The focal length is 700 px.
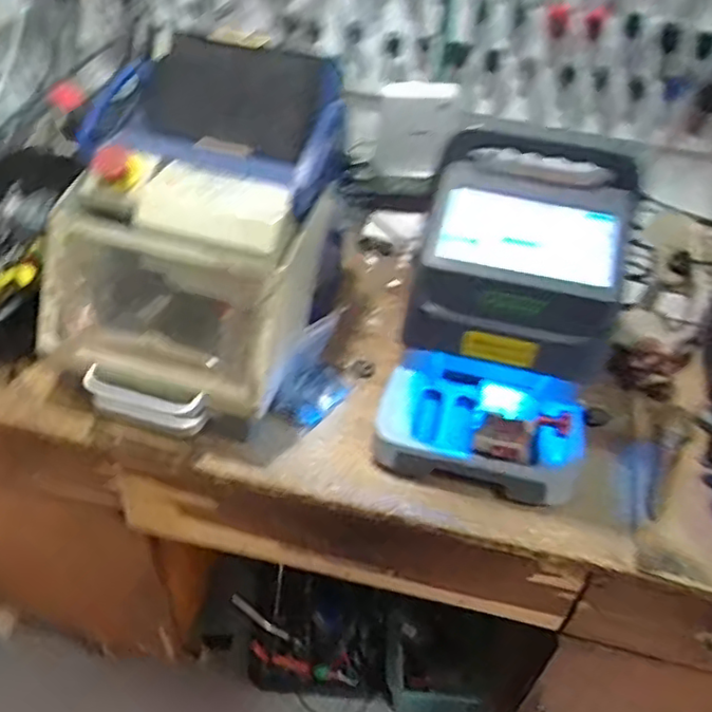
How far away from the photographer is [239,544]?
82.4 cm

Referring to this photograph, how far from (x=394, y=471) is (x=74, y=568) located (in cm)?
56.1

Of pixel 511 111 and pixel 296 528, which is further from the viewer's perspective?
pixel 511 111

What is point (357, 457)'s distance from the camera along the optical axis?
2.568 ft

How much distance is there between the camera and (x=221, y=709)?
1.217 m

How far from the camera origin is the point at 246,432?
763 millimetres

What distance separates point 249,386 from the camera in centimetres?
70.7

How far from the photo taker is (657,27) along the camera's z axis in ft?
2.498

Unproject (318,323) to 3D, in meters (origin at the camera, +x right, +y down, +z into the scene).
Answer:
(-0.043, -0.037, 0.807)

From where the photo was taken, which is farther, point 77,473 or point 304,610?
point 304,610

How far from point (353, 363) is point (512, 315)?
28.7 cm

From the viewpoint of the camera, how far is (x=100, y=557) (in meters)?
0.978

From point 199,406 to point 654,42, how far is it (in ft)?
2.198

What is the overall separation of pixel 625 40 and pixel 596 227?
40.0cm

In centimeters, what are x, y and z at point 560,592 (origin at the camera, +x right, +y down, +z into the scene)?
(22.0, 25.5, 75.2)

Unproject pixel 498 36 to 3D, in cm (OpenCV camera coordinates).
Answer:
(19.7, -44.4, 96.9)

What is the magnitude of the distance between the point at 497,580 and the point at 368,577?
0.146 meters

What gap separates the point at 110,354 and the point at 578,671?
2.176 ft

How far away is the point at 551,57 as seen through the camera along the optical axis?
897 millimetres

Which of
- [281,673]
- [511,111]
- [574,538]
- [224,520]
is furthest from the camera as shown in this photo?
[281,673]

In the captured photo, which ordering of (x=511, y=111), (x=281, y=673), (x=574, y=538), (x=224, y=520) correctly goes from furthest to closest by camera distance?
1. (x=281, y=673)
2. (x=511, y=111)
3. (x=224, y=520)
4. (x=574, y=538)

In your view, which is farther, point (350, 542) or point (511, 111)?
point (511, 111)

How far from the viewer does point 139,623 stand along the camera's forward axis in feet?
3.577
